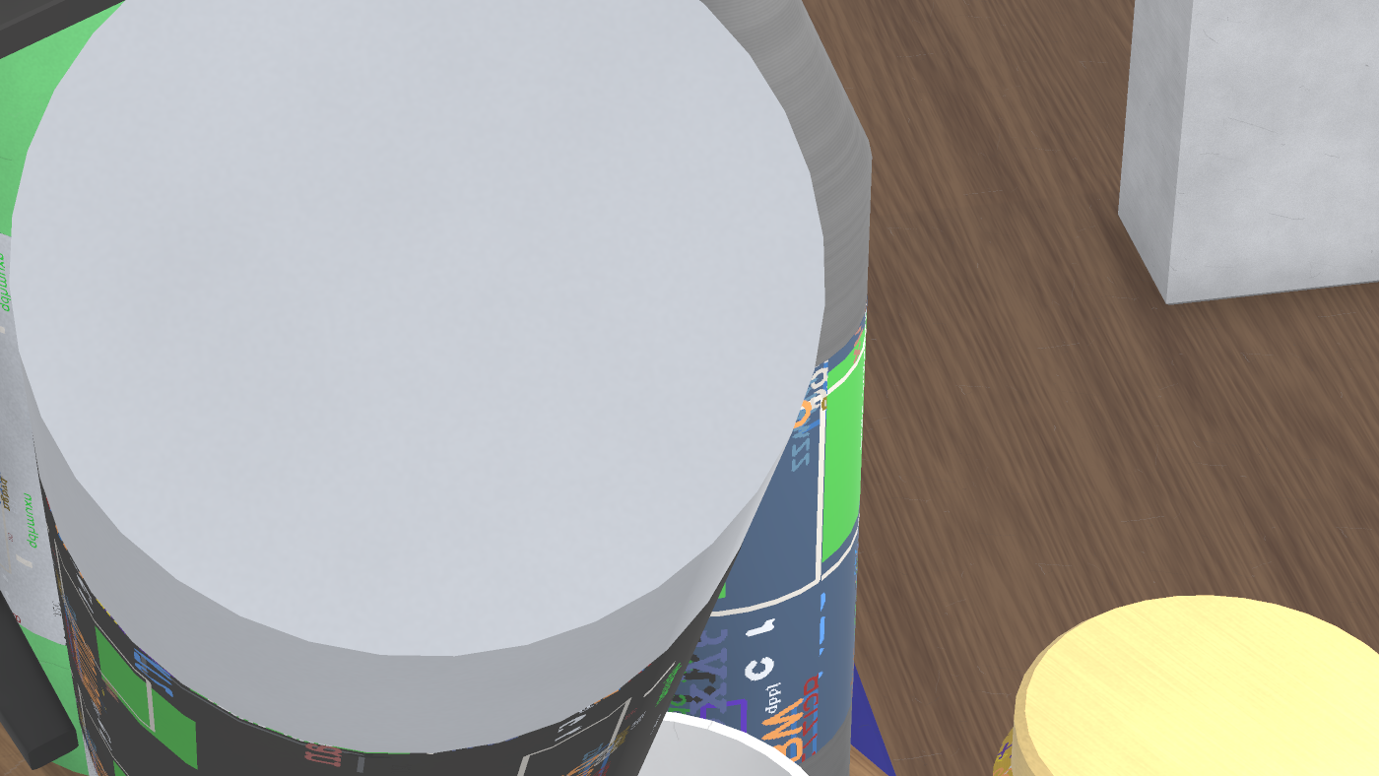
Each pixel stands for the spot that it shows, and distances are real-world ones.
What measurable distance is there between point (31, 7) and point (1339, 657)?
33.2cm

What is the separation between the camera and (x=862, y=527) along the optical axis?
217.1 centimetres

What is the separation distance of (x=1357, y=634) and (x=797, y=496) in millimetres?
1291

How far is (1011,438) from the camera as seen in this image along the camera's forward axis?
88.18 inches

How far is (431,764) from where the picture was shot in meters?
0.40

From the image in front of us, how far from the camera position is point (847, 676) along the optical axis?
906 mm

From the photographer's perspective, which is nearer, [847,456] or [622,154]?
[622,154]

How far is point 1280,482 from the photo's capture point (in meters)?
2.21

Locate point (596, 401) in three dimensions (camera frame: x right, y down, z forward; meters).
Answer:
(-0.009, 0.001, 0.363)

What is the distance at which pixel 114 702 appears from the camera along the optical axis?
0.43m

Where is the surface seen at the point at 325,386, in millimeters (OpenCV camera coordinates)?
(-33, 0, 361)

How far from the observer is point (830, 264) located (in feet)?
2.71

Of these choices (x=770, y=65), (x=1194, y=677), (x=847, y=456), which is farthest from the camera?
(x=847, y=456)

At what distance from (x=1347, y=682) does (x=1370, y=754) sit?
0.02 meters

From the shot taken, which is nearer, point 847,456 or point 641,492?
point 641,492

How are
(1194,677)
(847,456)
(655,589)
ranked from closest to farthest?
1. (655,589)
2. (1194,677)
3. (847,456)

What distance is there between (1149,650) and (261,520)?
424 mm

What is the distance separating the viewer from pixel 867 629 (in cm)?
209.7

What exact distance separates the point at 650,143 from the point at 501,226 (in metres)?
0.02

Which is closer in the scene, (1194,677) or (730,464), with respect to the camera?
(730,464)

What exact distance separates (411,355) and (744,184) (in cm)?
3.6

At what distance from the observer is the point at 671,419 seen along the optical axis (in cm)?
36.4

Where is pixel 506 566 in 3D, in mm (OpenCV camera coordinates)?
(-17, 16, 358)
